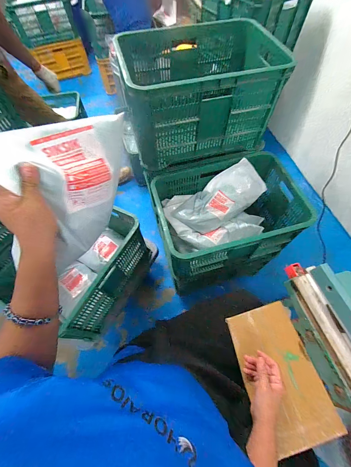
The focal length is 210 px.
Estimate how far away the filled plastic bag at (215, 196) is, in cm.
89.2
